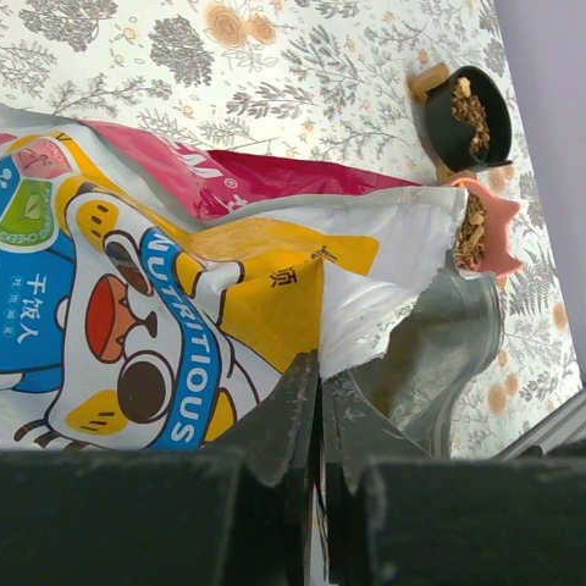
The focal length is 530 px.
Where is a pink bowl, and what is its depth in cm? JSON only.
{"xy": [497, 247], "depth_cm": 63.9}
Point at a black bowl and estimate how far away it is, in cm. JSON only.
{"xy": [451, 133], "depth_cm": 61.6}
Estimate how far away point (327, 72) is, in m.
0.558
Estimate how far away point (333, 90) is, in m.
0.561
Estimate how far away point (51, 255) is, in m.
0.194
